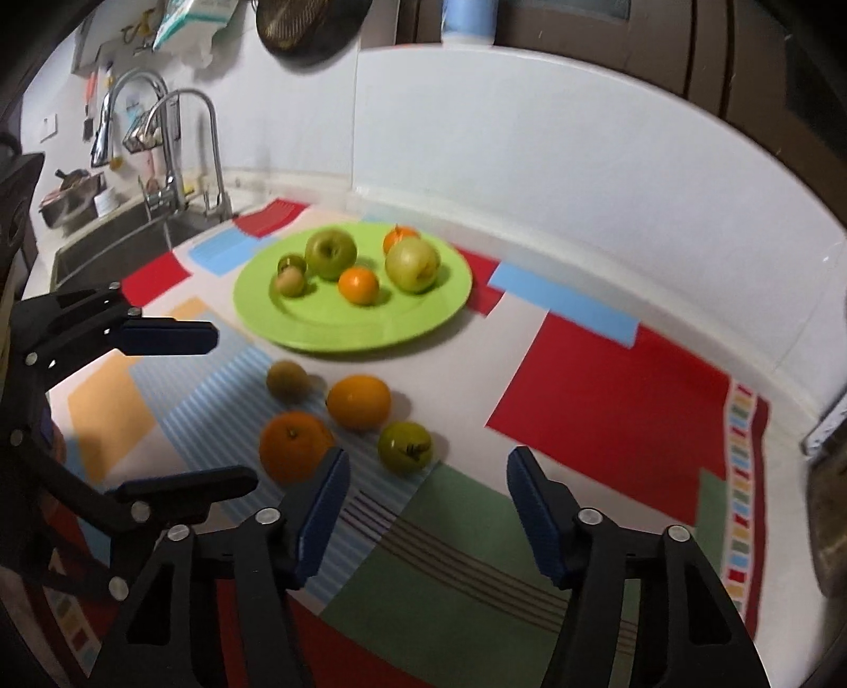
deeper object, the small green fruit vs the green plate:
The green plate
the brown kiwi depth:
184 millimeters
true width of the small green fruit:
29 millimeters
